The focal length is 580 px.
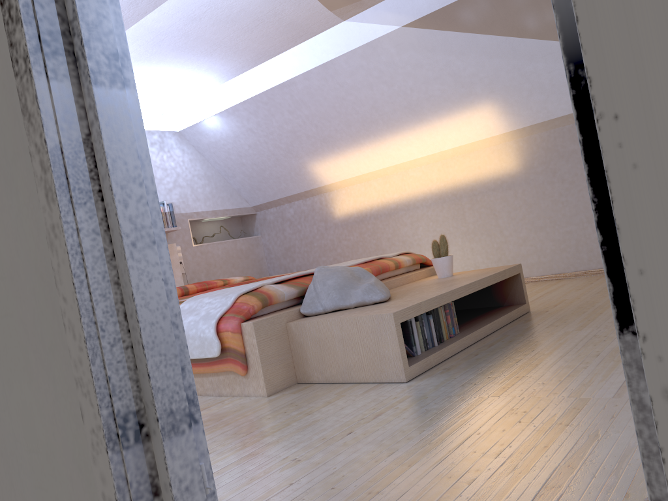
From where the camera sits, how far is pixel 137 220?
1.10 m

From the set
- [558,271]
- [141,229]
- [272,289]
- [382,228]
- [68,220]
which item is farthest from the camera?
[382,228]

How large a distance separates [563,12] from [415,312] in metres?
2.12

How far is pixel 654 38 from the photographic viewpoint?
0.43 metres

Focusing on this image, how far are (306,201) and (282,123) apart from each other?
109 centimetres

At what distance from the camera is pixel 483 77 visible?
181 inches

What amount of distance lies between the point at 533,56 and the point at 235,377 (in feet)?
10.6

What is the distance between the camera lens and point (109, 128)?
1083 millimetres

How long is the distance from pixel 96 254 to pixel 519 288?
3016 millimetres

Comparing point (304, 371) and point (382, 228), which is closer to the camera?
point (304, 371)

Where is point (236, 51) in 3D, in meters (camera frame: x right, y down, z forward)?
(-0.81, -1.65, 4.80)

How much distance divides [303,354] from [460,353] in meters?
0.77

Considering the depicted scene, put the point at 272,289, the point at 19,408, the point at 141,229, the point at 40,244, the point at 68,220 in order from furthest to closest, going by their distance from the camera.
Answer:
the point at 272,289
the point at 19,408
the point at 40,244
the point at 141,229
the point at 68,220

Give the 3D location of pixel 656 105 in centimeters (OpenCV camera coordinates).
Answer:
(24, -11, 44)

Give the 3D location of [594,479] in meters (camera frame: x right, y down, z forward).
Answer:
(0.58, 0.51, 1.30)

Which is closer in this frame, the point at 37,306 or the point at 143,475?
the point at 143,475

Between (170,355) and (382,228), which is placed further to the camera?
(382,228)

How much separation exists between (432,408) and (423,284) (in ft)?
4.93

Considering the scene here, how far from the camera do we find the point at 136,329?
3.53 ft

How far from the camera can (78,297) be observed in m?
1.03

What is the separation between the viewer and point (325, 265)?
254 inches

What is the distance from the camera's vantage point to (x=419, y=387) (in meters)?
2.35

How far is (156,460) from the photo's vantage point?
1.09 metres
